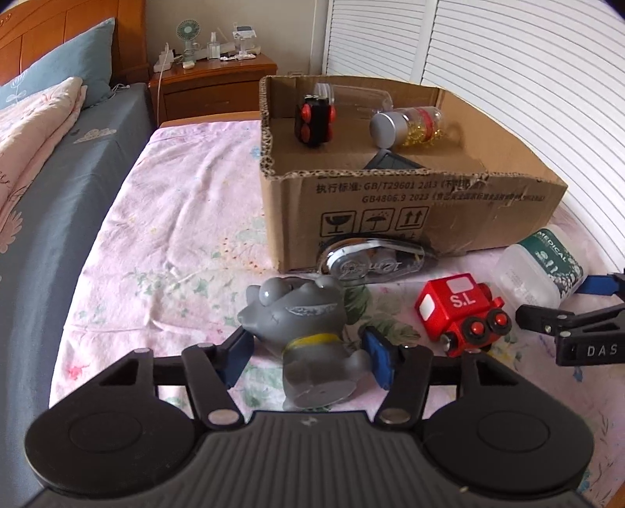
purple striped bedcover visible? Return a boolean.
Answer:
false
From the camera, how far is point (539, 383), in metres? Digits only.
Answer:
0.143
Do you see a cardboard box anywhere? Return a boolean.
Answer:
true
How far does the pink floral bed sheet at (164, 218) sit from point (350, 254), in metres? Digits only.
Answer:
0.161
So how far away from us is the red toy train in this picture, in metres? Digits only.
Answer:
0.148
